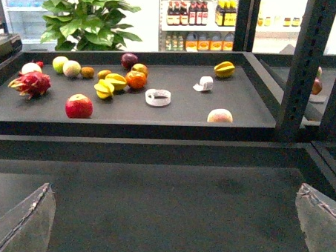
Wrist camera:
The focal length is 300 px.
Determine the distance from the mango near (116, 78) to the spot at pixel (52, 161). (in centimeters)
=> 54 centimetres
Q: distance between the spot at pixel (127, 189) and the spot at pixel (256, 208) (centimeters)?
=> 31 centimetres
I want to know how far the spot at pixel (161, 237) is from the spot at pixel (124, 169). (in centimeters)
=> 24 centimetres
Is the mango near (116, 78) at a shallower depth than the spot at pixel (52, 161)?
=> nope
